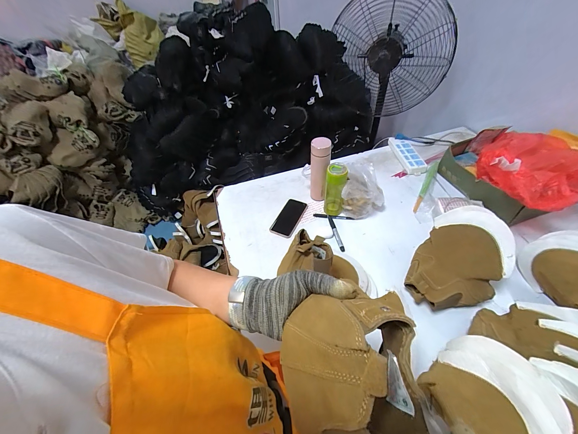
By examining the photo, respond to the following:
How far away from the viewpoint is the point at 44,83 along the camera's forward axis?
1603 millimetres

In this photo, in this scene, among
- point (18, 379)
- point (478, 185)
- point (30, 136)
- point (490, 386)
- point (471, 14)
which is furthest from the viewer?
point (30, 136)

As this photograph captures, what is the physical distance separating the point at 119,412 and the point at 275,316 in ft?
0.51

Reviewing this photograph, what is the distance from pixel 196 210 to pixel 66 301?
1.55 metres

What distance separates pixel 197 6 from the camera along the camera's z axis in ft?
5.38

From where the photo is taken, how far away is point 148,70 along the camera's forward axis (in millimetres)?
1701

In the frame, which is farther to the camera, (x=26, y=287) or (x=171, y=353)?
(x=171, y=353)

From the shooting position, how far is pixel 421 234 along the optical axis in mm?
802

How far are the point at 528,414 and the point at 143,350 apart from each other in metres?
0.50

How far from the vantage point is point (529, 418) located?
13.36 inches

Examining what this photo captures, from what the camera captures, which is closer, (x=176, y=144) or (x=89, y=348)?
(x=89, y=348)

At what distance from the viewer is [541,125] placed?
1.21 m

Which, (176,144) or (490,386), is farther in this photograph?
(176,144)

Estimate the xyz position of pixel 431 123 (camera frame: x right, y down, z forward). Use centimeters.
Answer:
(80.8, -53.0, 138.4)

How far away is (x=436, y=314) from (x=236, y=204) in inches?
28.77

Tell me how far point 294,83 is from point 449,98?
3.542 feet

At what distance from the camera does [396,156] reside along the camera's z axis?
1085mm

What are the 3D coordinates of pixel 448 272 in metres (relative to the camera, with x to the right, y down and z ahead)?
(0.403, 0.140, 0.619)

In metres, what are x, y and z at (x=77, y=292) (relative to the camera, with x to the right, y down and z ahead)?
(-0.158, 0.056, 0.184)

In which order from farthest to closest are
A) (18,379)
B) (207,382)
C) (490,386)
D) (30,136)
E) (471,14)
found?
1. (30,136)
2. (471,14)
3. (490,386)
4. (207,382)
5. (18,379)

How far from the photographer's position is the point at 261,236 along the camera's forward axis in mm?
841

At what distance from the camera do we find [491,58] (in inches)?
42.26

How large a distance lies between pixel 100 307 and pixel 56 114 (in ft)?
6.72
